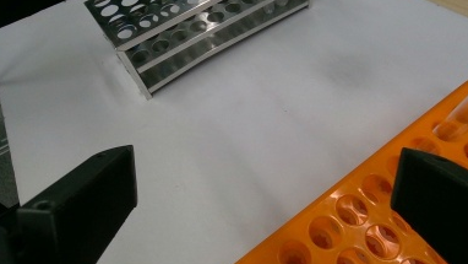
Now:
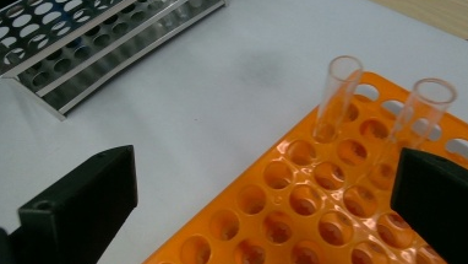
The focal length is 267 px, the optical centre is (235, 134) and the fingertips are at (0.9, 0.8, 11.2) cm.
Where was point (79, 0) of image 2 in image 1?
out of view
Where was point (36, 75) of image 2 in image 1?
[135, 52]
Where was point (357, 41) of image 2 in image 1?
[448, 51]
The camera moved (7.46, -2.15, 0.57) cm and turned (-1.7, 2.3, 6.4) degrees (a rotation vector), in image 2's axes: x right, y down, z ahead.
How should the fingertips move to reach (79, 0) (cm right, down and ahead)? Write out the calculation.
Same point in image 1: out of view, so can't triangulate
Estimated depth ~ 26.5 cm
Right of the camera ~ -15.7 cm
Down from the camera ~ -13.5 cm
Offset = (right, down, depth) - fingertips = (-15.7, -13.5, 26.5) - (0.9, 0.8, 11.2) = (-16.6, -14.3, 15.3) cm
Is that point where the fingertips would close? no
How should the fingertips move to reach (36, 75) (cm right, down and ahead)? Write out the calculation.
Same point in image 1: (135, 52)
Lens distortion: small
Without the rotation = (135, 52) rotated by (1.7, -2.3, -6.4) degrees = (112, 54)
Disparity in x = 112 - 36 = 76 px
Pixels from centre = 112 - 235 = -123 px
Depth = (focal length * move right - pixels from centre * move ahead) / disparity = (267 * 7.46 - (-123) * 0.57) / 76 = (1991.82 - (-70.11)) / 76 = 2061.93 / 76 = 27.1 cm
Right of the camera ~ -20.5 cm
Down from the camera ~ -6.1 cm
Offset = (right, down, depth) - fingertips = (-20.5, -6.1, 27.1) - (0.9, 0.8, 11.2) = (-21.4, -6.9, 15.9) cm
Is that point where the fingertips would close? no
